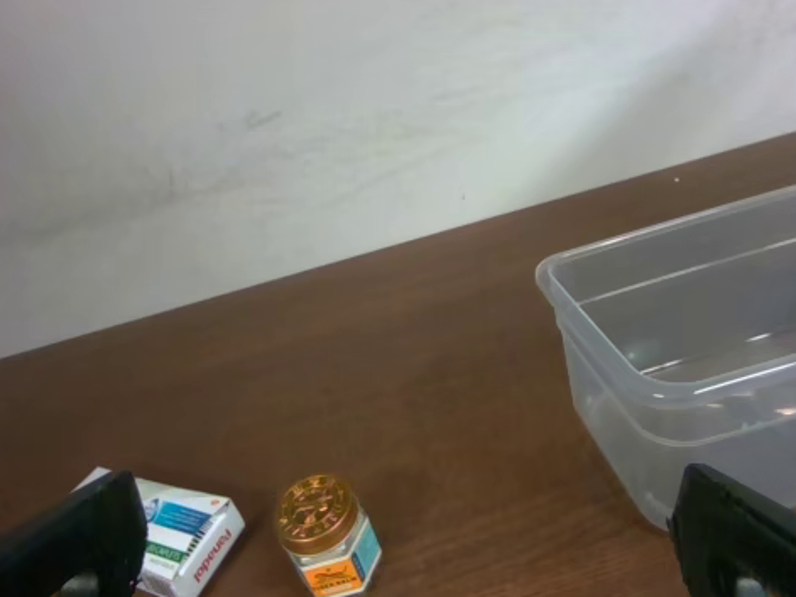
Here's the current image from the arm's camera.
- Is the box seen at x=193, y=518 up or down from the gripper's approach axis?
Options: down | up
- down
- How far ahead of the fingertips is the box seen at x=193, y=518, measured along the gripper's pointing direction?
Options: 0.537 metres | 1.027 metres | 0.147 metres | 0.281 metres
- 0.147 metres
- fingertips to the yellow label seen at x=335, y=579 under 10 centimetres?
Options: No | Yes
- No
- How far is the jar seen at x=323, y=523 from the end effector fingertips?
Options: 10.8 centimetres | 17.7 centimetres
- 17.7 centimetres
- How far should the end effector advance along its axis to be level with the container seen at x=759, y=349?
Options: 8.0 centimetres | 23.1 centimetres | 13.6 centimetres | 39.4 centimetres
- 23.1 centimetres
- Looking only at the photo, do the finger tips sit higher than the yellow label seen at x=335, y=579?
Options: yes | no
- yes
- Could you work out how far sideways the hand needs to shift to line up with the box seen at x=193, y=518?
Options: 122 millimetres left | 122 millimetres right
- 122 millimetres left
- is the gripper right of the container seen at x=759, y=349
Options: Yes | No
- No
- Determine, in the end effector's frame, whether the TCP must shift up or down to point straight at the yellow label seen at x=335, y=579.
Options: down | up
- down
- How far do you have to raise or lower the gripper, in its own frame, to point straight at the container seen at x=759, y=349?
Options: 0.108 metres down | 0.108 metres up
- 0.108 metres down
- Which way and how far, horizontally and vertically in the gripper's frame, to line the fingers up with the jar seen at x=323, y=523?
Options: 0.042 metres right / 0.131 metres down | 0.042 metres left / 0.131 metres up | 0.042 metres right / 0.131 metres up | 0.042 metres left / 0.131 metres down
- 0.042 metres left / 0.131 metres down
